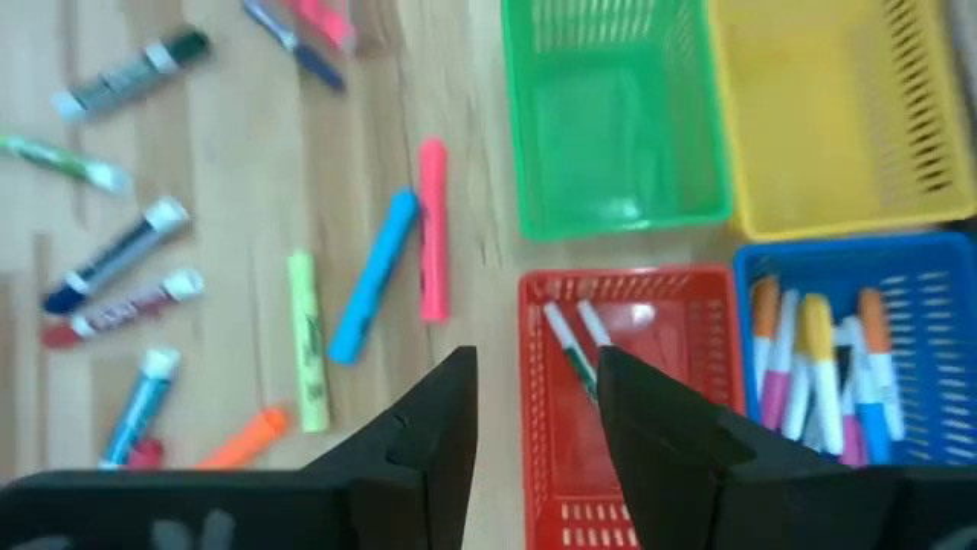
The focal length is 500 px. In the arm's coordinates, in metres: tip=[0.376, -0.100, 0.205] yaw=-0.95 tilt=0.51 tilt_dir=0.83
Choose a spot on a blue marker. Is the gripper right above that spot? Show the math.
Blue marker: pixel (405, 205)
Spot straight below the gripper: (544, 350)
Gap right in the picture: about -0.091 m
Gap up in the picture: about 0.093 m
Picture right, in the arm's axes = (cos(yaw), sin(yaw)) = (cos(-0.95), sin(-0.95)) = (0.582, -0.813)
Picture up, in the arm's axes = (-sin(yaw), cos(yaw)) = (0.813, 0.582)
Move = gap right * picture right + gap up * picture up = -0.091 * (0.582, -0.813) + 0.093 * (0.813, 0.582) = (0.023, 0.128) m
New position = tip + move = (0.376, -0.100) + (0.023, 0.128) = (0.399, 0.028) m
Length of the move = sqrt(0.023^2 + 0.128^2) = 0.130 m
Lined up (within 0.02 m)? 0.130 >= 0.02, so no
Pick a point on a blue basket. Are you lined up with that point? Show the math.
Blue basket: pixel (918, 266)
Spot straight below the gripper: (544, 350)
Gap right in the picture: about 0.204 m
Gap up in the picture: about 0.047 m
Picture right, in the arm's axes = (cos(yaw), sin(yaw)) = (cos(-0.95), sin(-0.95)) = (0.582, -0.813)
Picture up, in the arm's axes = (-sin(yaw), cos(yaw)) = (0.813, 0.582)
Move = gap right * picture right + gap up * picture up = 0.204 * (0.582, -0.813) + 0.047 * (0.813, 0.582) = (0.157, -0.138) m
New position = tip + move = (0.376, -0.100) + (0.157, -0.138) = (0.533, -0.238) m
Length of the move = sqrt(0.157^2 + (-0.138)^2) = 0.209 m
Lined up (within 0.02 m)? 0.209 >= 0.02, so no
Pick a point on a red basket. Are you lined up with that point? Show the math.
Red basket: pixel (687, 342)
Spot straight below the gripper: (544, 350)
Gap right in the picture: about 0.087 m
Gap up in the picture: about 0.005 m
Picture right, in the arm's axes = (cos(yaw), sin(yaw)) = (cos(-0.95), sin(-0.95)) = (0.582, -0.813)
Picture up, in the arm's axes = (-sin(yaw), cos(yaw)) = (0.813, 0.582)
Move = gap right * picture right + gap up * picture up = 0.087 * (0.582, -0.813) + 0.005 * (0.813, 0.582) = (0.055, -0.068) m
New position = tip + move = (0.376, -0.100) + (0.055, -0.068) = (0.431, -0.168) m
Length of the move = sqrt(0.055^2 + (-0.068)^2) = 0.087 m
Lined up (within 0.02 m)? 0.087 >= 0.02, so no
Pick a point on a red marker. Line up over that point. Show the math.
Red marker: pixel (180, 287)
Spot straight below the gripper: (544, 350)
Gap right in the picture: about -0.248 m
Gap up in the picture: about 0.040 m
Picture right, in the arm's axes = (cos(yaw), sin(yaw)) = (cos(-0.95), sin(-0.95)) = (0.582, -0.813)
Picture up, in the arm's axes = (-sin(yaw), cos(yaw)) = (0.813, 0.582)
Move = gap right * picture right + gap up * picture up = -0.248 * (0.582, -0.813) + 0.040 * (0.813, 0.582) = (-0.112, 0.225) m
New position = tip + move = (0.376, -0.100) + (-0.112, 0.225) = (0.264, 0.125) m
Length of the move = sqrt((-0.112)^2 + 0.225^2) = 0.251 m
Lined up before the move (within 0.02 m)? 0.251 >= 0.02, so no
